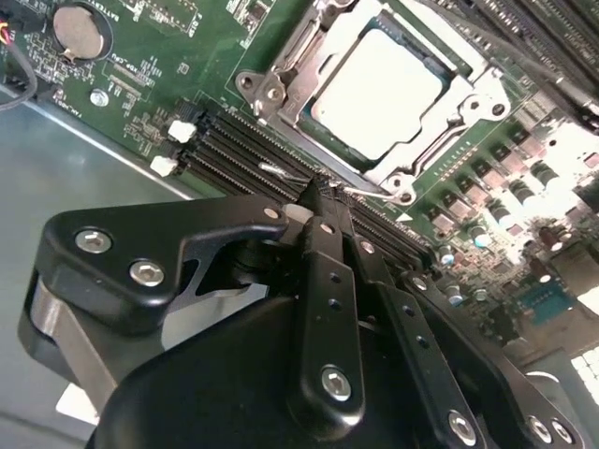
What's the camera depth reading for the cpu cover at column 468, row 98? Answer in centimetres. About 15.1 cm
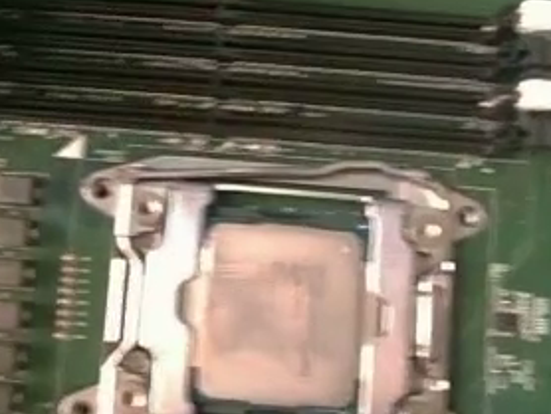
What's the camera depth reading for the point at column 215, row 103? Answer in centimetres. About 20.4 cm
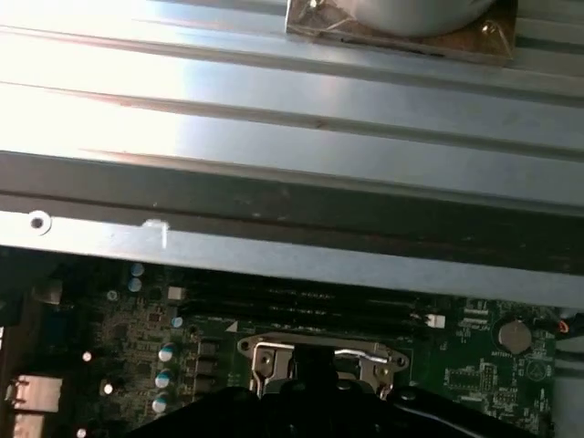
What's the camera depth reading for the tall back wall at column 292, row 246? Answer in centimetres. About 7.1 cm
